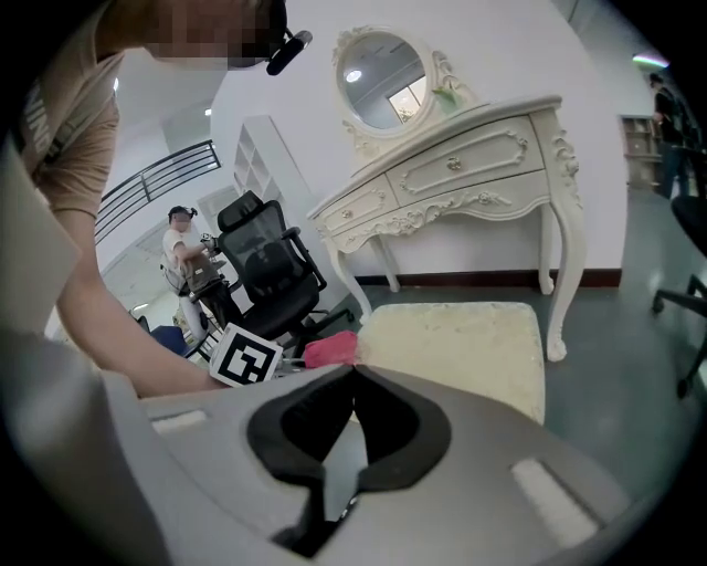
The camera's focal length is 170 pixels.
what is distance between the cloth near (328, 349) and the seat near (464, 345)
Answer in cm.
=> about 22.7 centimeters
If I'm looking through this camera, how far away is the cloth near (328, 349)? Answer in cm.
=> about 28.2 centimeters
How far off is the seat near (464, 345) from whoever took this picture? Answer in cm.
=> about 22.1 centimeters
